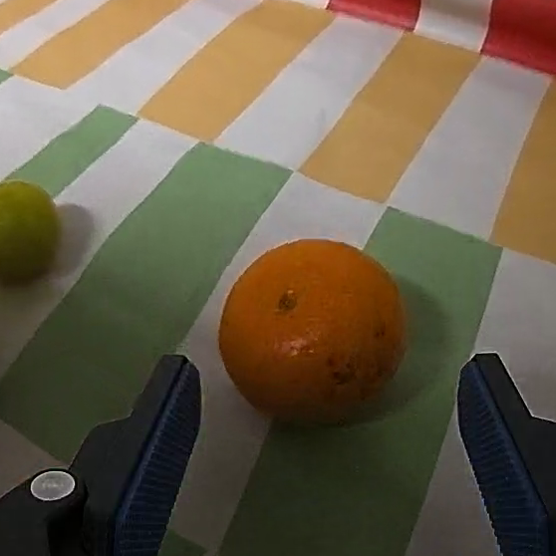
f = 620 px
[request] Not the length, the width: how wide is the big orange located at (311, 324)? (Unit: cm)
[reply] 4.0 cm
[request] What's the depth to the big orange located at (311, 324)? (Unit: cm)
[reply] 12.2 cm
